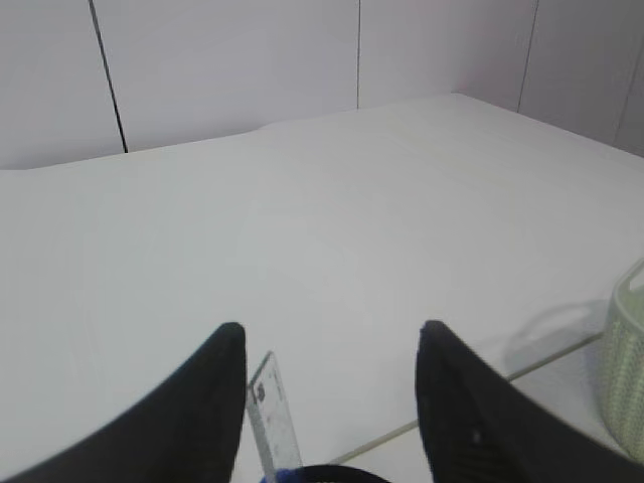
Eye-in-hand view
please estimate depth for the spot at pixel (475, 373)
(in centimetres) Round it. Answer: 9
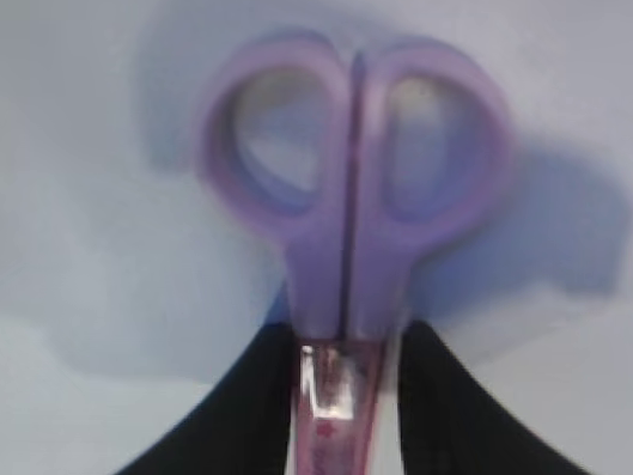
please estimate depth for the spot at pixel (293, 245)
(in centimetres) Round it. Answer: 10
